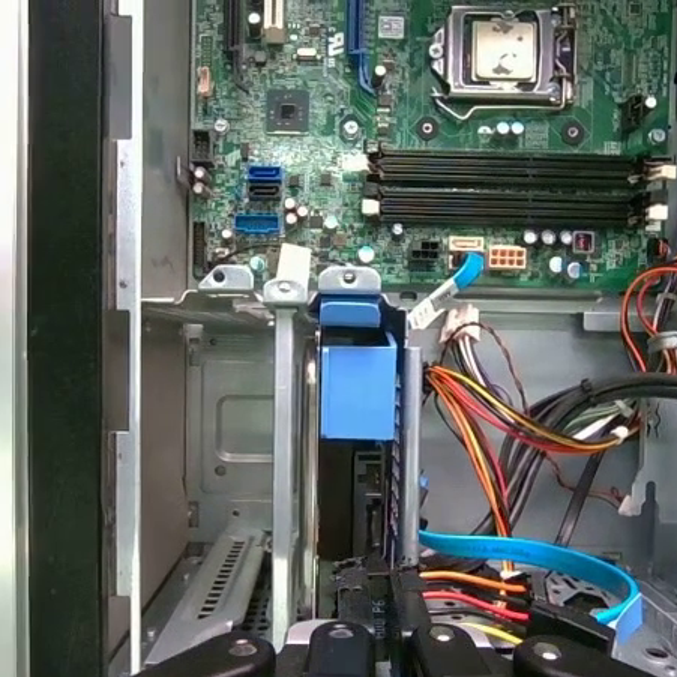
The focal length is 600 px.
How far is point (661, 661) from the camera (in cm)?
22.8
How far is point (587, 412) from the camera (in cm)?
28.7
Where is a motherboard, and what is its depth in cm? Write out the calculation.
Location: (391, 135)
Opposite edges: (193, 140), (669, 146)
Size in the image = √((669 − 193)² + (146 − 140)²) = 476 px
True size ≈ 24.7 cm
Depth = focal length × true size / size in the image = 600 × 24.7 / 476 = 31.1 cm
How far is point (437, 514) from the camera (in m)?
0.33
